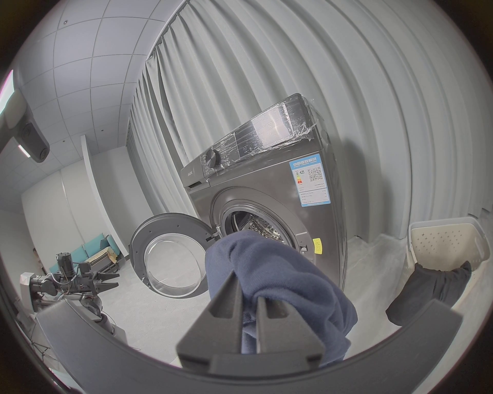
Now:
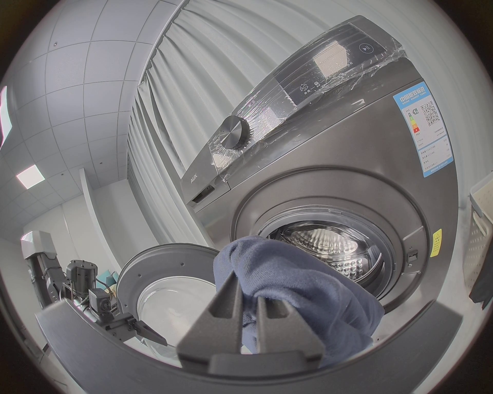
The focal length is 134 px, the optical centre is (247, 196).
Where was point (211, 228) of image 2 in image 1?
[198, 203]
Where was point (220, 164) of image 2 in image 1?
[205, 172]
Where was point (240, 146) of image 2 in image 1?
[215, 167]
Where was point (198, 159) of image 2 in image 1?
[193, 162]
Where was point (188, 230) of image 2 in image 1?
[181, 201]
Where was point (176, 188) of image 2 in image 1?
[174, 165]
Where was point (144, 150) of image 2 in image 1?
[147, 124]
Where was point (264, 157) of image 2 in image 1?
[226, 176]
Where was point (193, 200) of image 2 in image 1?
[188, 186]
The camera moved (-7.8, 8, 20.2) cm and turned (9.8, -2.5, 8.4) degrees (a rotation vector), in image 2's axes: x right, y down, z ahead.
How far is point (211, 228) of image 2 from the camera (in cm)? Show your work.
Match in image 1: (198, 203)
Lens distortion: small
With the camera's turn undone = (198, 203) rotated by (-9.8, 2.5, -8.4) degrees = (206, 233)
Shift in x = 206 − 211 = -5 px, too small to triangulate
Depth by eye ≈ 39.5 cm
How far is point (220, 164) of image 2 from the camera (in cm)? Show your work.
Match in image 1: (205, 172)
Lens distortion: small
With the camera's turn undone = (205, 172) rotated by (-9.8, 2.5, -8.4) degrees = (210, 201)
Shift in y = 201 − 164 = 37 px
Pixels from centre = 201 − 196 = 5 px
Depth = (focal length × move down − pixels from centre × move ahead) / shift = (134 × 8 − 5 × 20.2) / 37 = (1072 − 101) / 37 = 971 / 37 = 26.2 cm
